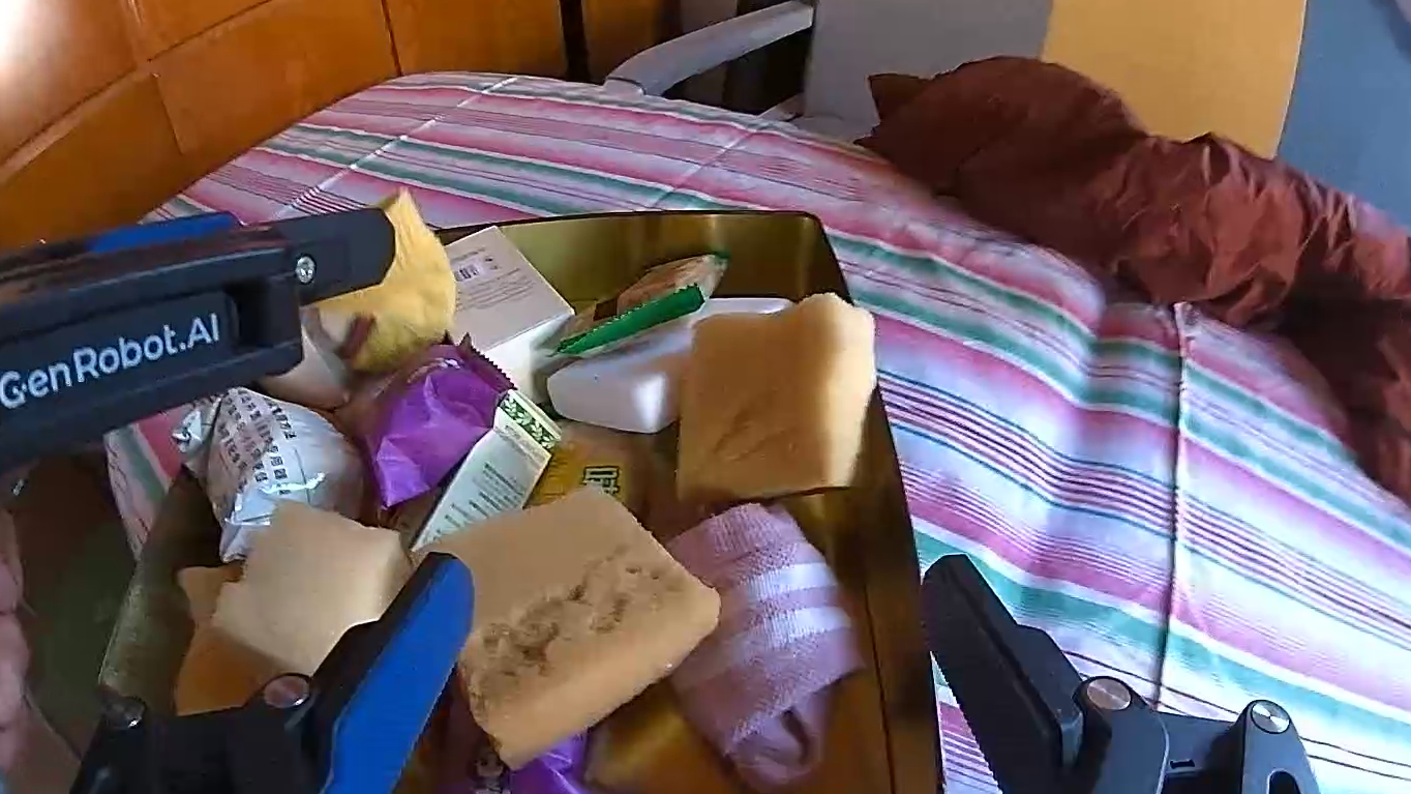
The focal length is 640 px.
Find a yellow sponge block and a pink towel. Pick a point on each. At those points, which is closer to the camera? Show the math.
Yellow sponge block: pixel (776, 392), depth ≈ 19.7 cm
Pink towel: pixel (752, 687), depth ≈ 15.6 cm
Comparison: 15.6 < 19.7
Answer: pink towel
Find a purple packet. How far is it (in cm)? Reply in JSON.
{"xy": [437, 407], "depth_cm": 19.5}
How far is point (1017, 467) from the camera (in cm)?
25.5
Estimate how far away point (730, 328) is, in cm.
21.2
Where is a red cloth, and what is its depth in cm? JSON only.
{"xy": [1212, 225], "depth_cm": 27.0}
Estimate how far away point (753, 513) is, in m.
0.19
